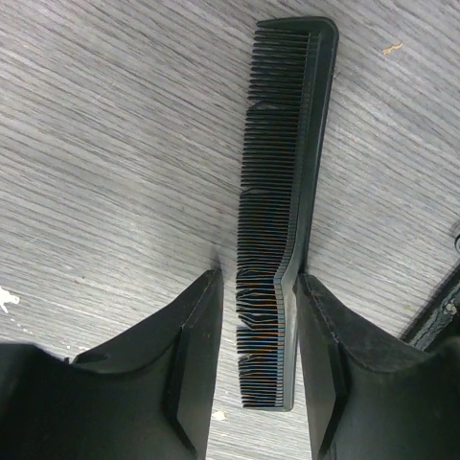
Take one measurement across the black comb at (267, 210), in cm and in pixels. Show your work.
Physical span: about 2.3 cm
Opposite edges: (240, 207), (311, 216)
Apparent span = sqrt((311 - 240)^2 + (216 - 207)^2) = 72 px
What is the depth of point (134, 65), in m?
0.107
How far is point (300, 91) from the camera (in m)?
0.112
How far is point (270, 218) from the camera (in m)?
0.136
